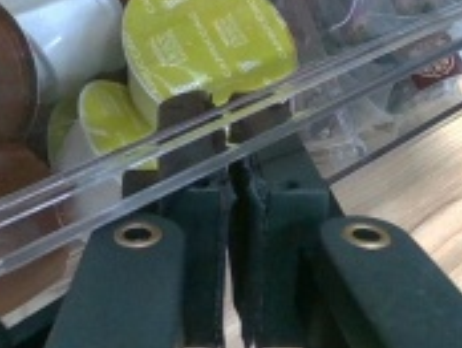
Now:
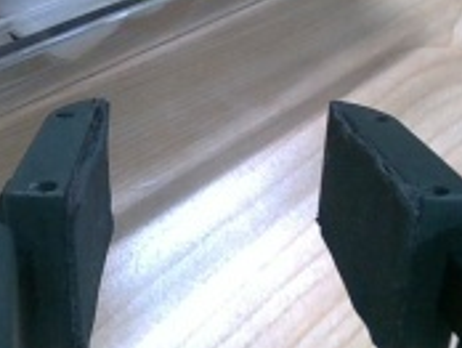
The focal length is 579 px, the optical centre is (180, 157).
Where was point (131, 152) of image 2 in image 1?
hidden
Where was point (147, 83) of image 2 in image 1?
hidden
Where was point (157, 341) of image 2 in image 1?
out of view
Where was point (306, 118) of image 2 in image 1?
hidden
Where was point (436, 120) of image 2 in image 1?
out of view
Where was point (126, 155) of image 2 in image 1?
hidden
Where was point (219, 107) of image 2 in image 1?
hidden
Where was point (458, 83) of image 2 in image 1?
out of view
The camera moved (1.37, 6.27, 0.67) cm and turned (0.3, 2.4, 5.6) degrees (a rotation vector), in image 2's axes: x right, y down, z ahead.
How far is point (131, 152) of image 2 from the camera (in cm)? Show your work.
Match in image 1: hidden, so can't triangulate
Estimated depth ≈ 21.1 cm
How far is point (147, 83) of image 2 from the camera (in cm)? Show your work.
Match in image 1: hidden, so can't triangulate
Estimated depth ≈ 23.3 cm
